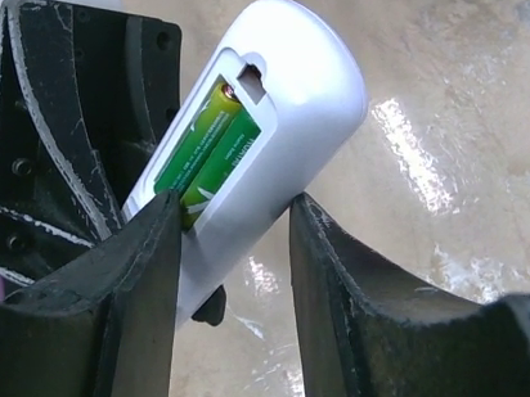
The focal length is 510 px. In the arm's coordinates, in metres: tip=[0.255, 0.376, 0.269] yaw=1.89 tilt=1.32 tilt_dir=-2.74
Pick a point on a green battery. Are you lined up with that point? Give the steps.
Green battery: at (241, 135)
Where the gripper would land if lowered vertically: (236, 200)
Gap right in the picture ≈ 0.009 m
Gap up in the picture ≈ 0.010 m
Picture right, in the arm's axes = (cos(yaw), sin(yaw)) = (cos(1.89), sin(1.89)) = (-0.314, 0.949)
Picture up, in the arm's axes = (-sin(yaw), cos(yaw)) = (-0.949, -0.314)
Move = gap right * picture right + gap up * picture up = 0.009 * (-0.314, 0.949) + 0.010 * (-0.949, -0.314) = (-0.012, 0.005) m
Target = tip + move = (0.255, 0.376) + (-0.012, 0.005) = (0.243, 0.381) m
Length of the move = sqrt((-0.012)^2 + 0.005^2) = 0.013 m
Lined up (within 0.02 m)? 0.013 < 0.02, so yes
